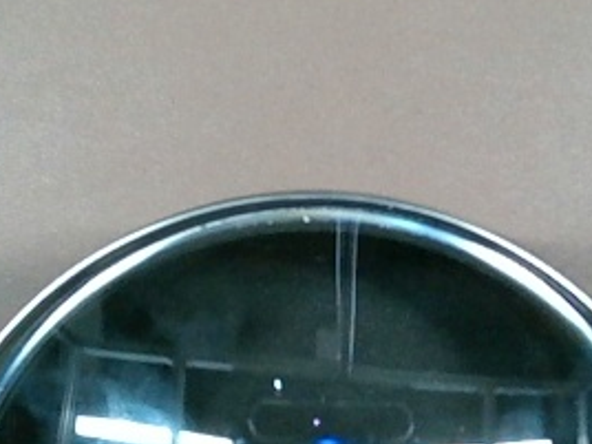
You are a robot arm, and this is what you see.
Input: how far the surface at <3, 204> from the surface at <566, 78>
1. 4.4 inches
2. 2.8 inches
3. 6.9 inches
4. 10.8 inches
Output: 3.
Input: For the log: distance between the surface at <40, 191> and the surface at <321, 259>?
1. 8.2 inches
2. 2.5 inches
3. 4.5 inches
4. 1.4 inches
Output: 3.
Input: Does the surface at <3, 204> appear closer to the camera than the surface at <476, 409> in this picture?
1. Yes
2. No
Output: 2.
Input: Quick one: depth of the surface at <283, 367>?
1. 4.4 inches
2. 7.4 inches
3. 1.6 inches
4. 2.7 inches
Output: 2.
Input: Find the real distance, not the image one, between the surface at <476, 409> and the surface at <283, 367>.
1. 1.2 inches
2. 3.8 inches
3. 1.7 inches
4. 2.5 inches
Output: 3.
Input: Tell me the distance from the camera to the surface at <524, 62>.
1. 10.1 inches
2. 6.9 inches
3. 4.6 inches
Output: 1.
